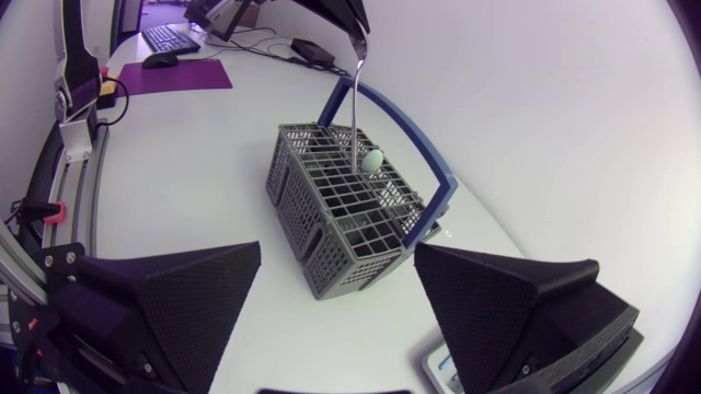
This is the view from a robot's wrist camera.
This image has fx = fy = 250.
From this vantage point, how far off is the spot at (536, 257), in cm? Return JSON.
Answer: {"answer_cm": 54.7}
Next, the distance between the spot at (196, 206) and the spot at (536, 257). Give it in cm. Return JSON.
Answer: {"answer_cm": 84.3}
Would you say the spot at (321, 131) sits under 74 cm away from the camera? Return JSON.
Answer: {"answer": true}
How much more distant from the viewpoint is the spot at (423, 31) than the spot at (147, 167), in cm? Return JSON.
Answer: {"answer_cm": 40.1}
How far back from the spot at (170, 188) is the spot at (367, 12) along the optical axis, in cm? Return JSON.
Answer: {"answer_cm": 57.1}
